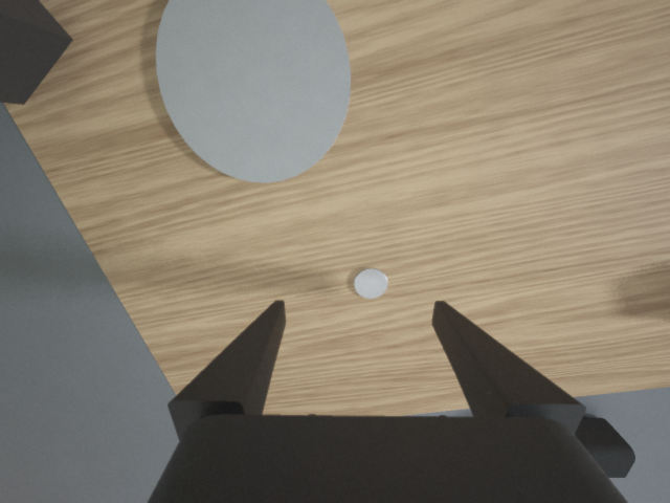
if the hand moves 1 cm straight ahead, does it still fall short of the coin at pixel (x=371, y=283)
yep
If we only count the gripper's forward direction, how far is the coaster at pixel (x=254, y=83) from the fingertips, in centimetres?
2.3 cm
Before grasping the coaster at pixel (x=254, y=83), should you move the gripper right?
nope
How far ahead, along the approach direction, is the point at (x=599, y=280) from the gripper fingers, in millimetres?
20 mm
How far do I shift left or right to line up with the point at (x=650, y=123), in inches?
5.0 in right
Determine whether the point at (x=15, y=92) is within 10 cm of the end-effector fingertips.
nope
